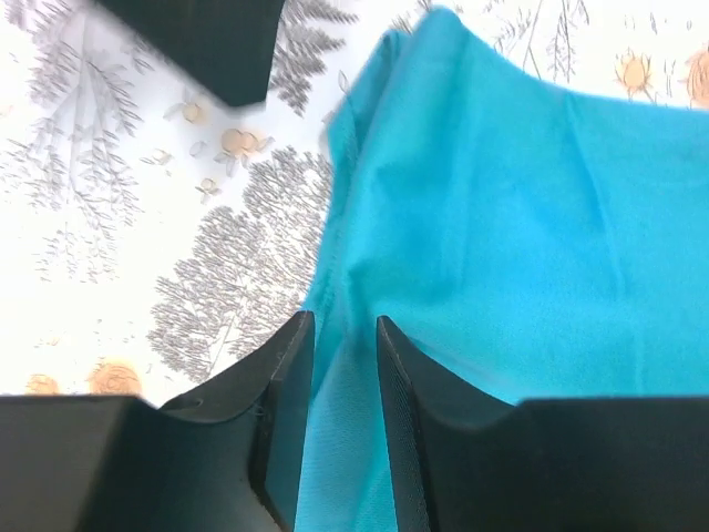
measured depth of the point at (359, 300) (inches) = 6.3
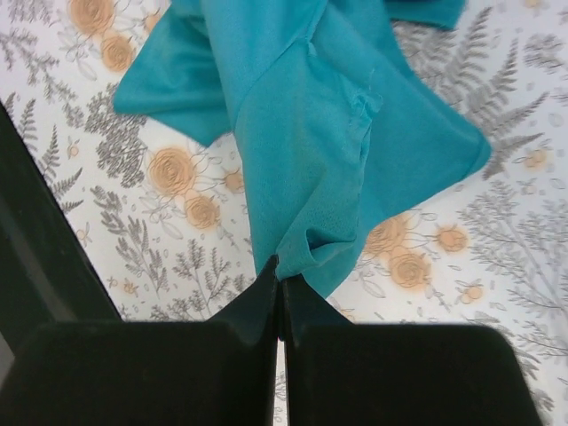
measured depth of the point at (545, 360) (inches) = 10.4
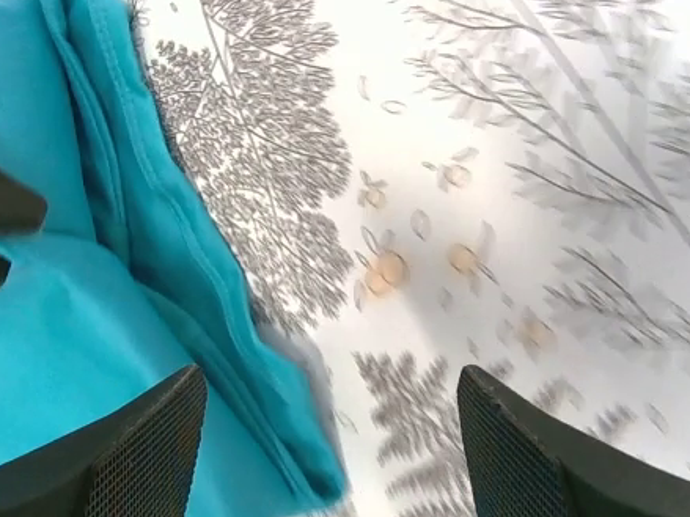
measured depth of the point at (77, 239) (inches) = 7.9
